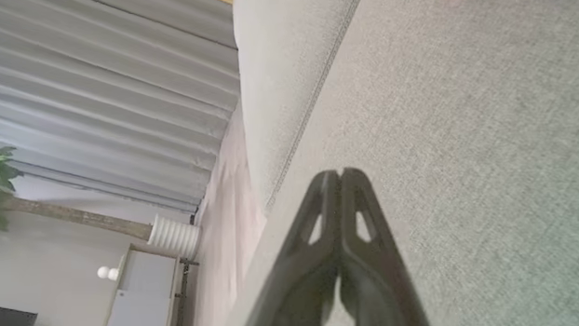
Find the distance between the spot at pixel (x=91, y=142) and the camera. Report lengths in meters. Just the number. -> 4.00
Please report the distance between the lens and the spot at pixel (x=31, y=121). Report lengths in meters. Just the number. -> 3.85
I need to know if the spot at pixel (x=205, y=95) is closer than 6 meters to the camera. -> Yes
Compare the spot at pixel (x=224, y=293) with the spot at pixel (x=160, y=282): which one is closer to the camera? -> spot at pixel (x=224, y=293)
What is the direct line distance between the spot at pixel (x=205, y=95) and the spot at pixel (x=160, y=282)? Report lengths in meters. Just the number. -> 1.60
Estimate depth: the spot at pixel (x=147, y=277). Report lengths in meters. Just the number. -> 3.10
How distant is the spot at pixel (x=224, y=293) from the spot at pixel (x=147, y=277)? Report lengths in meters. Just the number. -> 0.93
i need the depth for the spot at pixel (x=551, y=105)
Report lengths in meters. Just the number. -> 0.15
